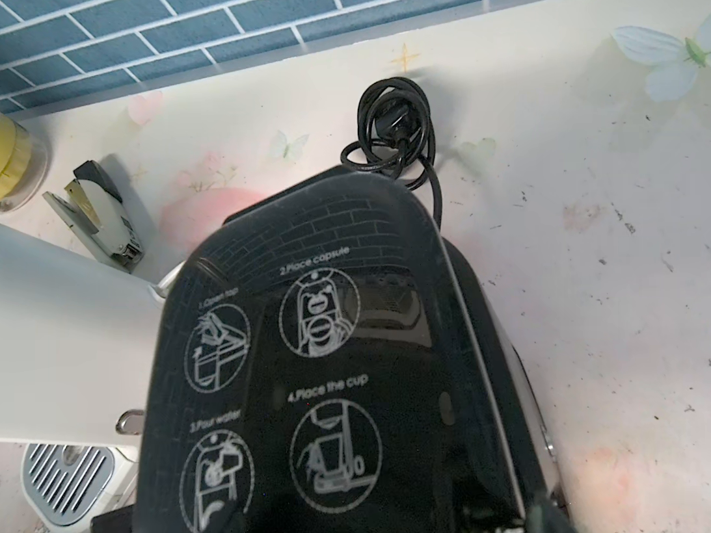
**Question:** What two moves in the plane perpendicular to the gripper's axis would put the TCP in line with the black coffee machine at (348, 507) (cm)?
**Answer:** left: 1 centimeter, then up: 1 centimeter

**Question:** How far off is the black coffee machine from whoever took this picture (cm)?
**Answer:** 9 centimeters

